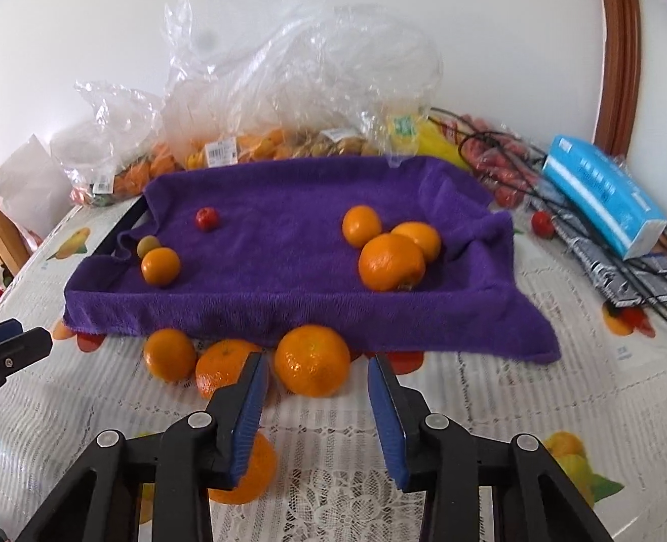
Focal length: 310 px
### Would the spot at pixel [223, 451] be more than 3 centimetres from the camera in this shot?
yes

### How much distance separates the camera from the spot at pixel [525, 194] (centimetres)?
29 centimetres

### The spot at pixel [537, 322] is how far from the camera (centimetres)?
17 centimetres

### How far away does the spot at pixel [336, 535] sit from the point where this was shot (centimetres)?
11 centimetres

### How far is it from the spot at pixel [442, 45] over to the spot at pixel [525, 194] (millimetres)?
271 millimetres

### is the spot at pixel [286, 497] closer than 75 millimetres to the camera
no

